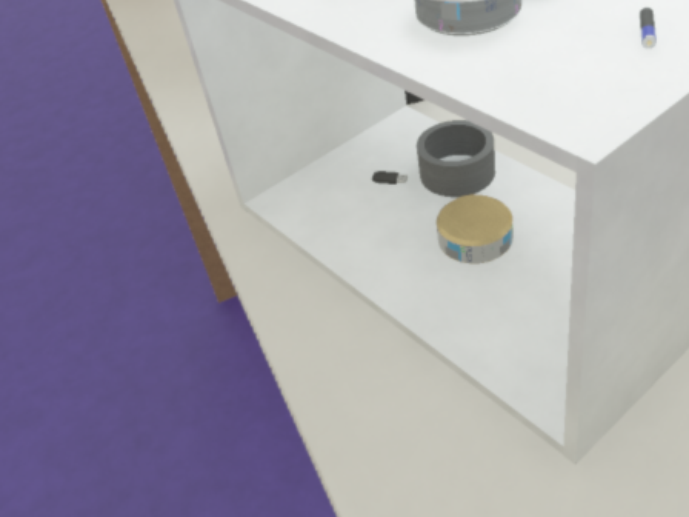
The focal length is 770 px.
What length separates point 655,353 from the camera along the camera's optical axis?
2.223 feet

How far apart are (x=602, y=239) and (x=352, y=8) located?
29.4cm

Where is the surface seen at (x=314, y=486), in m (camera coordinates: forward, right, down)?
(1.759, -0.062, 0.506)

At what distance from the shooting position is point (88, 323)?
225.3 cm

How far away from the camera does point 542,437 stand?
694mm

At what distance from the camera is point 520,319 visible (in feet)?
2.56

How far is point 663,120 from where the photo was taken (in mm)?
480

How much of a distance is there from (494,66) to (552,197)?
1.288 feet

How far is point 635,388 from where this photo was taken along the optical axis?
2.250 ft

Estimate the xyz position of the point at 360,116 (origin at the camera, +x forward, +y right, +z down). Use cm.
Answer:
(104.7, 2.4, -19.4)

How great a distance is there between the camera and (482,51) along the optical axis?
561 millimetres

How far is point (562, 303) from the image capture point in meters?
0.79

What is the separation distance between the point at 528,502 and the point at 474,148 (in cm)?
47.0

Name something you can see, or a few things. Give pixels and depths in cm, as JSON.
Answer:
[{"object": "can", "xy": [474, 228], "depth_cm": 83.6}, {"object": "battery", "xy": [648, 28], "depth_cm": 52.9}]
